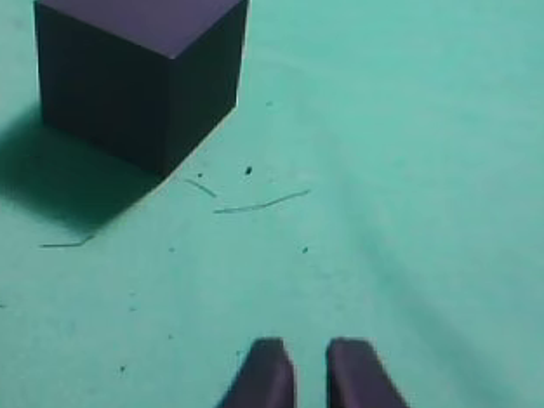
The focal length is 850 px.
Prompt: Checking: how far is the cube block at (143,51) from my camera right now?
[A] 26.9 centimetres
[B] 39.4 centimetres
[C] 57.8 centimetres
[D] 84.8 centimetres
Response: A

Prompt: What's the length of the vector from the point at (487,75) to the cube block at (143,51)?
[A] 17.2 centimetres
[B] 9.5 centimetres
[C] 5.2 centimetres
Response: A

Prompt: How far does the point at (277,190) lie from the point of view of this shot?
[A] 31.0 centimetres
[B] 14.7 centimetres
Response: A

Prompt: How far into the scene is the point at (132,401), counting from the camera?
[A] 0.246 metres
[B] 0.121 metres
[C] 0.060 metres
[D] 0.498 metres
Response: A

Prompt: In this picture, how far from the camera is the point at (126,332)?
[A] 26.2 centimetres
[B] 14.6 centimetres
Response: A

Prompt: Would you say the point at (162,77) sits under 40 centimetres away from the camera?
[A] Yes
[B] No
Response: A

